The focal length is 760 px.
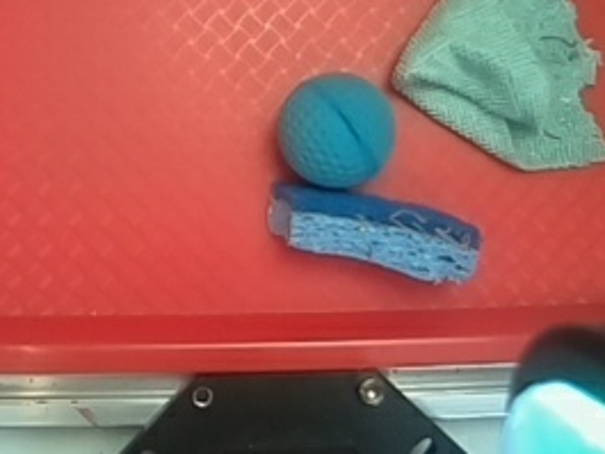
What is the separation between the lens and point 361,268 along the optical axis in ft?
1.047

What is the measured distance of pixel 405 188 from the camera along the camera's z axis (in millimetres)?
319

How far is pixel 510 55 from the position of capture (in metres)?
0.310

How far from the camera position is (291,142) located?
295 millimetres

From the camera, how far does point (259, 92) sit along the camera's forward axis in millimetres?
313

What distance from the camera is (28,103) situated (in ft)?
0.995

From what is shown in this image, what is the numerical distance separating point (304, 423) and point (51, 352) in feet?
0.331

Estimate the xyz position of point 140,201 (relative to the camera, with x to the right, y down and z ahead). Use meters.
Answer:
(-0.067, -0.010, 0.310)

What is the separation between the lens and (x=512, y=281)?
327 mm

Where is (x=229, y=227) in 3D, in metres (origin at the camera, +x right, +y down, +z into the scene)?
(-0.030, 0.000, 0.314)

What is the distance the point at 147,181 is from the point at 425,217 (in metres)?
0.114

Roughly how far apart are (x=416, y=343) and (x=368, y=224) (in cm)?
5.0

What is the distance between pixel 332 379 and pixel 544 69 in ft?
0.507

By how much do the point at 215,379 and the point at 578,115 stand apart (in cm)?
18.6

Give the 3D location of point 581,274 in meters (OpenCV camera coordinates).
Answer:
(0.118, 0.020, 0.331)

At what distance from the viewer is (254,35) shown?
312 mm

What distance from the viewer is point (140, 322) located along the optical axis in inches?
12.05

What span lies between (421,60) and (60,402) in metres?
0.203
